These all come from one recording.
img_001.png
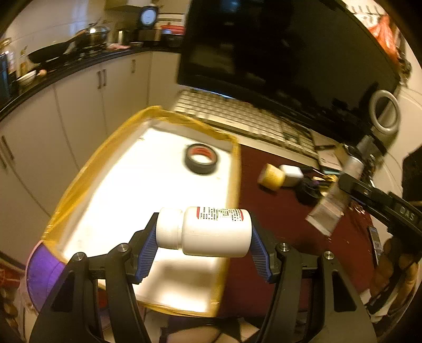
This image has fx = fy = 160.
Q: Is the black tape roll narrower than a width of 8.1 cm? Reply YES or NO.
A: YES
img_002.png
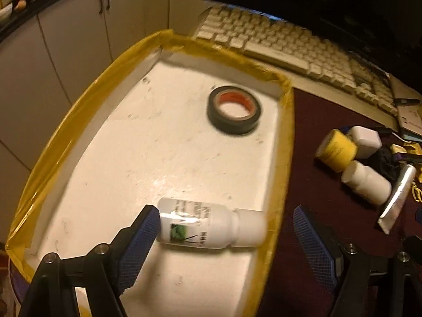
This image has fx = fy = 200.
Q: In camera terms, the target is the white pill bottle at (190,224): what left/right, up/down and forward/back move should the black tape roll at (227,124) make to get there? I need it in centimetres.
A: 2.3 cm left, 7.3 cm down and 7.7 cm back
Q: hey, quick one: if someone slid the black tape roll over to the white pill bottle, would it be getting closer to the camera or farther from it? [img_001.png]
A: closer
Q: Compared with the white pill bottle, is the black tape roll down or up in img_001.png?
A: up
